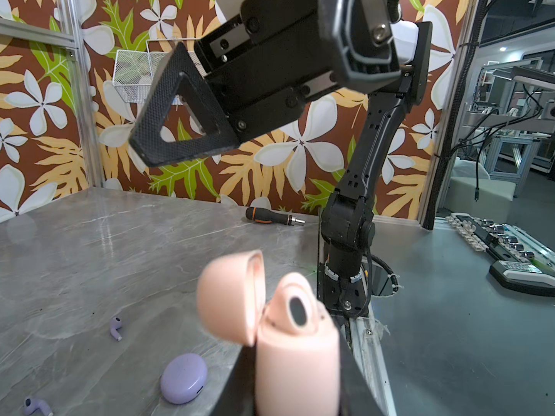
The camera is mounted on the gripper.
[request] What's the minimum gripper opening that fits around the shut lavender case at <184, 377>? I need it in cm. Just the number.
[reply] 4.8
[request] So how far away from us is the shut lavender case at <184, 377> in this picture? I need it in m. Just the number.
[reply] 0.289
